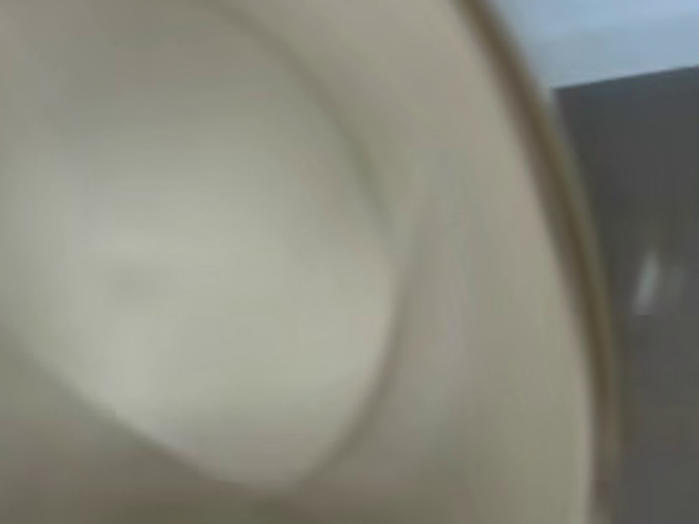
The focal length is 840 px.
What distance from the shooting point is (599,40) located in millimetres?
138

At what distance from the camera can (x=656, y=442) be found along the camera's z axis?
163 mm

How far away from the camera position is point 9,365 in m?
0.200

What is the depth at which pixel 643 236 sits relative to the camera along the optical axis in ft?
0.487

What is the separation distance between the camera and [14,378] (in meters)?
0.200

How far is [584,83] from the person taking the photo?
14.3 centimetres

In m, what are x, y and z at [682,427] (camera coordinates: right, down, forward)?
(0.066, 0.033, 0.159)

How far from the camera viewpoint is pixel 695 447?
160 millimetres

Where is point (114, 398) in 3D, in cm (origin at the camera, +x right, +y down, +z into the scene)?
(-5.3, 3.1, 19.7)

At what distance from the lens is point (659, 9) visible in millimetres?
132

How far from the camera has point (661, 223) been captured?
146mm
